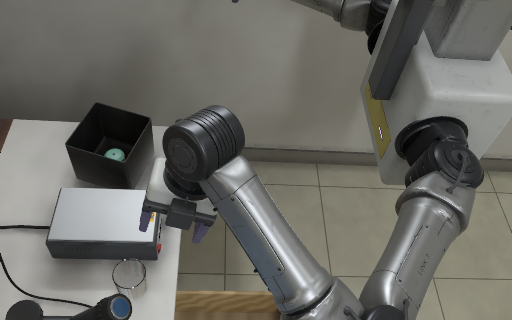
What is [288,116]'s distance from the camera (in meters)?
1.855

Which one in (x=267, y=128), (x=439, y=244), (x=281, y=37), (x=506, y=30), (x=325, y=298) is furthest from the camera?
(x=267, y=128)

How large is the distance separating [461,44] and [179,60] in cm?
100.9

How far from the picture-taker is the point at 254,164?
204.3 cm

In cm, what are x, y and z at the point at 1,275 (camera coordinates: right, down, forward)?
(-45.1, 20.4, 84.4)

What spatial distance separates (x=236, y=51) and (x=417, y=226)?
3.442ft

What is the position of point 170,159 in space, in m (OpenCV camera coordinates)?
(-0.099, -0.001, 0.554)

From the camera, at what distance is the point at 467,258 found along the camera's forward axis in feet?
6.115

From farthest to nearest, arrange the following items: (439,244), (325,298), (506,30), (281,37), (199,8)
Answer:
(281,37) > (199,8) > (506,30) > (439,244) > (325,298)

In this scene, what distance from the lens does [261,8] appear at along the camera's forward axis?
4.822 ft

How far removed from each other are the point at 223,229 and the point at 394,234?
1.172 meters

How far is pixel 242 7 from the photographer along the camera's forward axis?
1465mm

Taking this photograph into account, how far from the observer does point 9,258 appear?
865mm

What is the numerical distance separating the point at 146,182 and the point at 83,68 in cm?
82.2

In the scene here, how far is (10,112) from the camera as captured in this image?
1.798 m

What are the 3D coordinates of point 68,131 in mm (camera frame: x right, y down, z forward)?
(-416, -63, 1059)

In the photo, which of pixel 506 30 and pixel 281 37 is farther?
pixel 281 37

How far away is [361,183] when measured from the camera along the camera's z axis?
203.9cm

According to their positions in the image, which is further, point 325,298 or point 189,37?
point 189,37

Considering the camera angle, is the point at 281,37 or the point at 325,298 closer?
the point at 325,298

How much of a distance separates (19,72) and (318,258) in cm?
125.8

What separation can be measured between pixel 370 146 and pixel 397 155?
109.9 cm

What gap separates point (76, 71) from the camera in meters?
1.648
